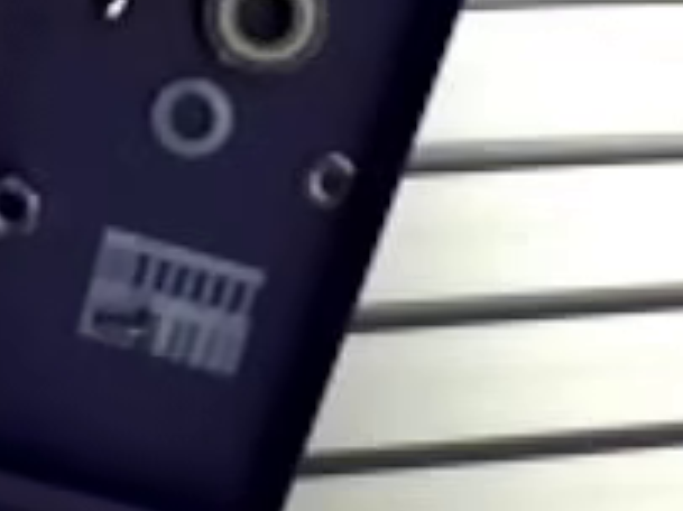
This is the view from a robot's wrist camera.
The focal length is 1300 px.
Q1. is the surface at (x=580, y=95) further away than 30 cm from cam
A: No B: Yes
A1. B

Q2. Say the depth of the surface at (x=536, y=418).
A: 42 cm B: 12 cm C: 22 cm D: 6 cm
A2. A

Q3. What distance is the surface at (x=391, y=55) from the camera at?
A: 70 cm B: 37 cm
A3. B

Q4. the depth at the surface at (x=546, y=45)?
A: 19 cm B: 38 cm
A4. B

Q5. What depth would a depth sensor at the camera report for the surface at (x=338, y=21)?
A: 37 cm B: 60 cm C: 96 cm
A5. A

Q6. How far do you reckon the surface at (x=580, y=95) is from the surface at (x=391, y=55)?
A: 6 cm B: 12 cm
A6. A

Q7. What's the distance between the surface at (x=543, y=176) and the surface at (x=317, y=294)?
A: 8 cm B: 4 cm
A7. A

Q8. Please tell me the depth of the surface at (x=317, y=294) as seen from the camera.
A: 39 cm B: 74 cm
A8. A

